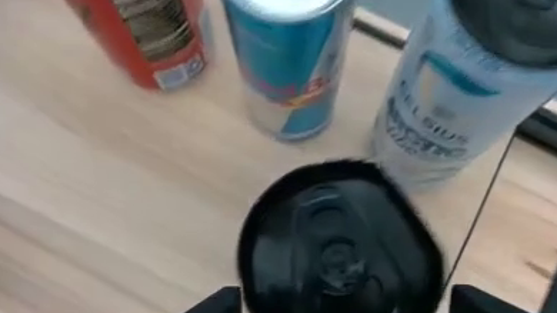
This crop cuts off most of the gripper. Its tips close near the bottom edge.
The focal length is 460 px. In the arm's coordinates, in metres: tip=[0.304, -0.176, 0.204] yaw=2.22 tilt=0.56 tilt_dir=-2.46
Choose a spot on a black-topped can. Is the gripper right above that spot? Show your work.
Black-topped can: at (340, 280)
Spot straight below the gripper: (351, 302)
Gap right in the picture ≈ -0.003 m
Gap up in the picture ≈ 0.005 m
Picture right, in the arm's axes = (cos(yaw), sin(yaw)) = (cos(2.22), sin(2.22)) = (-0.605, 0.797)
Picture up, in the arm's axes = (-sin(yaw), cos(yaw)) = (-0.797, -0.605)
Move = gap right × picture right + gap up × picture up = -0.003 × (-0.605, 0.797) + 0.005 × (-0.797, -0.605) = (-0.002, -0.005) m
Target = tip + move = (0.304, -0.176) + (-0.002, -0.005) = (0.302, -0.181) m
Length of the move = √((-0.002)² + (-0.005)²) = 0.005 m
Lined up (within 0.02 m)? 0.005 < 0.02, so yes
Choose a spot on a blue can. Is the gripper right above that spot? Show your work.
Blue can: at (282, 42)
Spot straight below the gripper: (351, 302)
Gap right in the picture ≈ -0.021 m
Gap up in the picture ≈ 0.095 m
Picture right, in the arm's axes = (cos(yaw), sin(yaw)) = (cos(2.22), sin(2.22)) = (-0.605, 0.797)
Picture up, in the arm's axes = (-sin(yaw), cos(yaw)) = (-0.797, -0.605)
Move = gap right × picture right + gap up × picture up = -0.021 × (-0.605, 0.797) + 0.095 × (-0.797, -0.605) = (-0.063, -0.074) m
Target = tip + move = (0.304, -0.176) + (-0.063, -0.074) = (0.241, -0.250) m
Length of the move = √((-0.063)² + (-0.074)²) = 0.097 m
Lined up (within 0.02 m)? 0.097 ≥ 0.02, so no
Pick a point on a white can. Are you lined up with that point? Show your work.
White can: at (504, 62)
Spot straight below the gripper: (351, 302)
Gap right in the picture ≈ 0.047 m
Gap up in the picture ≈ 0.069 m
Picture right, in the arm's axes = (cos(yaw), sin(yaw)) = (cos(2.22), sin(2.22)) = (-0.605, 0.797)
Picture up, in the arm's axes = (-sin(yaw), cos(yaw)) = (-0.797, -0.605)
Move = gap right × picture right + gap up × picture up = 0.047 × (-0.605, 0.797) + 0.069 × (-0.797, -0.605) = (-0.083, -0.004) m
Target = tip + move = (0.304, -0.176) + (-0.083, -0.004) = (0.221, -0.180) m
Length of the move = √((-0.083)² + (-0.004)²) = 0.083 m
Lined up (within 0.02 m)? 0.083 ≥ 0.02, so no
